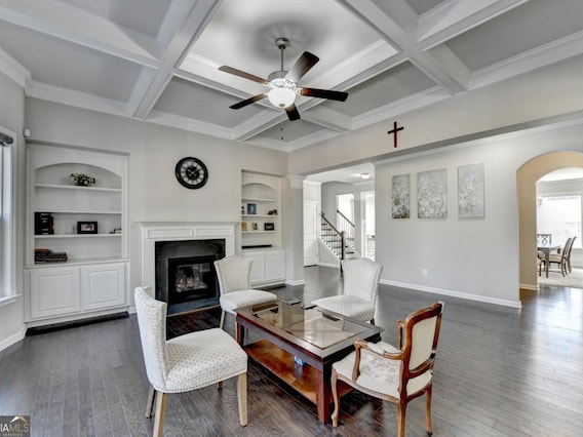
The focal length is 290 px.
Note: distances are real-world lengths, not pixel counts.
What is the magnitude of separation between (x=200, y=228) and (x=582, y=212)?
11.5 meters

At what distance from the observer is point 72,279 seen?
156 inches

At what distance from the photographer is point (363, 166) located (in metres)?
7.55

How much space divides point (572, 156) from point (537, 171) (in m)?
0.54

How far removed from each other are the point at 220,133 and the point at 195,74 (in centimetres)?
219

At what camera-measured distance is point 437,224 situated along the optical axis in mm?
5656

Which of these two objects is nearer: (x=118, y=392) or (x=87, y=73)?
(x=118, y=392)

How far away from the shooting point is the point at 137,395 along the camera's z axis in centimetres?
238

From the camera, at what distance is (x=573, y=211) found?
361 inches

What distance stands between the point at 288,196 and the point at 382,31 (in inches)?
171

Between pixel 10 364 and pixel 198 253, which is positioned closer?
pixel 10 364

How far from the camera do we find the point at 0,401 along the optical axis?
7.51ft

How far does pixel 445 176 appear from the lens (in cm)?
553

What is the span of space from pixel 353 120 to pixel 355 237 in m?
5.88

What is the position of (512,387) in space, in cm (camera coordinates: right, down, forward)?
(190, 145, 243)

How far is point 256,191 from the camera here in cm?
646

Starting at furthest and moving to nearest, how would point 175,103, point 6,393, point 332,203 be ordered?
1. point 332,203
2. point 175,103
3. point 6,393

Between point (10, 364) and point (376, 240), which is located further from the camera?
point (376, 240)

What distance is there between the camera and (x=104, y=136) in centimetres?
422

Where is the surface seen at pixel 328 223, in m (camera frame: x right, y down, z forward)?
(1.30, 0.16, 9.89)

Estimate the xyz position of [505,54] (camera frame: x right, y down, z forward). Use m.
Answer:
(2.22, -1.70, 2.94)

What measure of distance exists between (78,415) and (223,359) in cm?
119

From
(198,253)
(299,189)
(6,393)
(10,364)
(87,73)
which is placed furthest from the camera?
(299,189)
